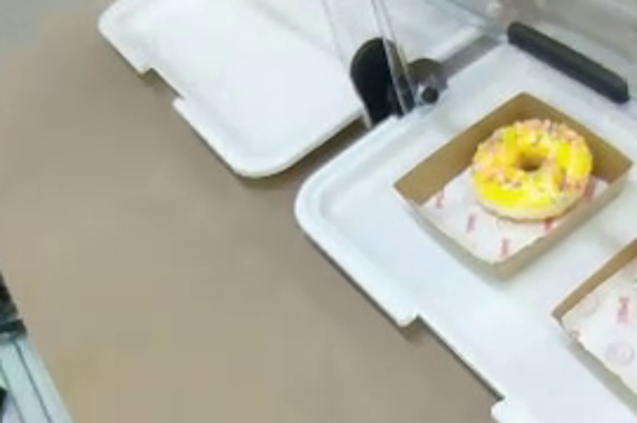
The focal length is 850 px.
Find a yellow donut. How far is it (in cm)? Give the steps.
Location: (532, 170)
Edges: (473, 170), (591, 170)
Apparent size = 591 - 473 = 118 px
Actual size ≈ 9.1 cm
Depth = focal length × actual size / apparent size = 850 × 9.1 / 118 = 65.6 cm
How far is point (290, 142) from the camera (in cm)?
76.1
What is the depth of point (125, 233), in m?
0.791
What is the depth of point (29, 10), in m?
3.027
